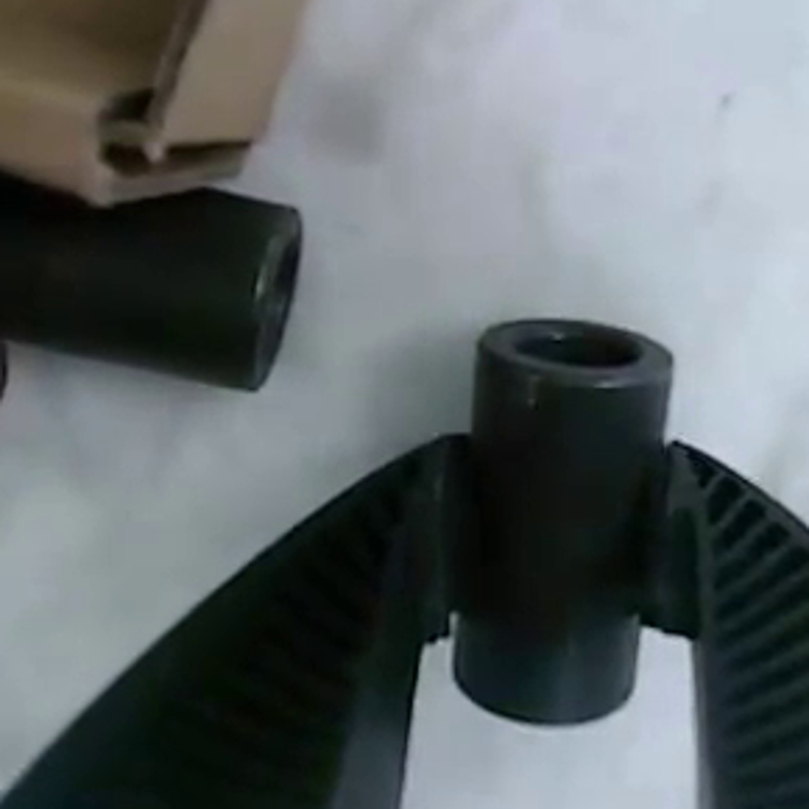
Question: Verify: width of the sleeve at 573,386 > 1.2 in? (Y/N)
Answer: N

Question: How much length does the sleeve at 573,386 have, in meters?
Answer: approx. 0.038 m

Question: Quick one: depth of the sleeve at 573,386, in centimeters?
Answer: approx. 11.1 cm

